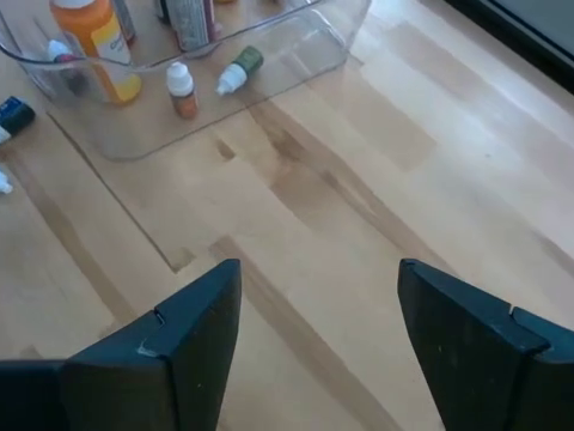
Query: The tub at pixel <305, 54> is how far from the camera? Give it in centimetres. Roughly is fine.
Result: Roughly 34 cm
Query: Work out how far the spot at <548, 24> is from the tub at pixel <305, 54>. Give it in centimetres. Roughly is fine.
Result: Roughly 24 cm
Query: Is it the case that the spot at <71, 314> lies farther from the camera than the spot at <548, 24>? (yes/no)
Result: No
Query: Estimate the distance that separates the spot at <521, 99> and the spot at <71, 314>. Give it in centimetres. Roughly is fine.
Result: Roughly 39 cm
